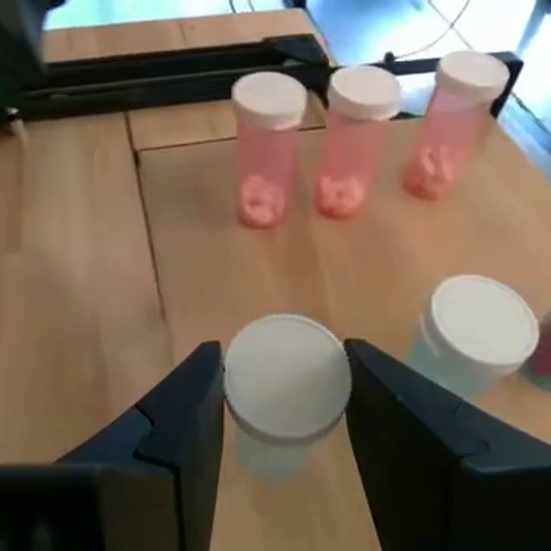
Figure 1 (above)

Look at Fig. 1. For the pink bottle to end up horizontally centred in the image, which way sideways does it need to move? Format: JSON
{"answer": "left"}
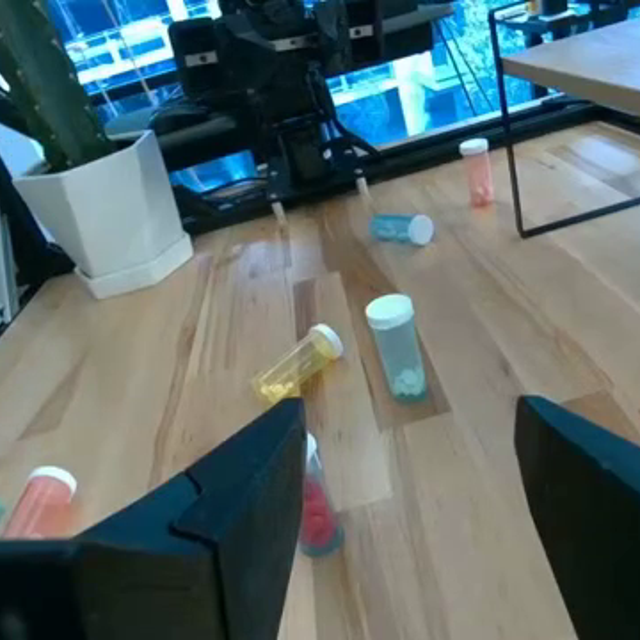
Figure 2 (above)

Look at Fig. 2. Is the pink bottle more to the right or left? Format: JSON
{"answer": "right"}
